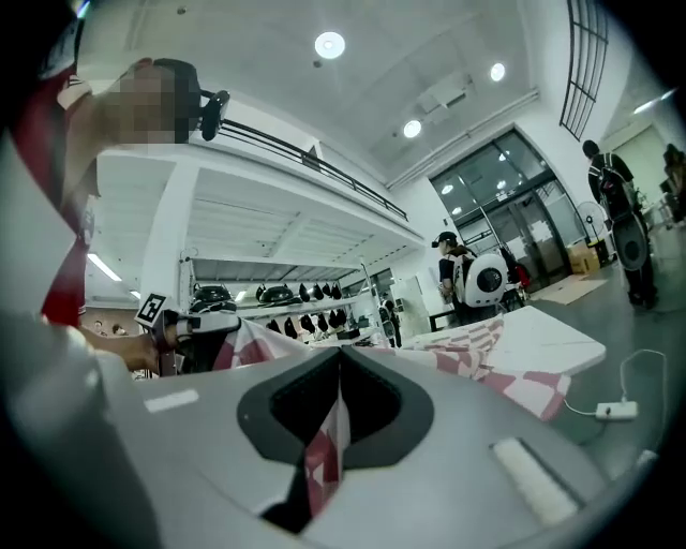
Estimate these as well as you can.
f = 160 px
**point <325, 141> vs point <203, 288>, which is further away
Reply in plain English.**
Looking at point <325, 141> and point <203, 288>, the one further back is point <325, 141>.

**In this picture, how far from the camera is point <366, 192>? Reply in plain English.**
Judging by eye, point <366, 192> is 3.82 metres from the camera.

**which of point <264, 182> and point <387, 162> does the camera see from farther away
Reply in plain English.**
Seen from the camera, of point <264, 182> and point <387, 162> the further one is point <387, 162>.

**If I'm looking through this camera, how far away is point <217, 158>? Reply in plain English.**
Judging by eye, point <217, 158> is 1.22 metres from the camera.

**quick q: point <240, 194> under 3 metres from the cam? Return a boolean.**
True

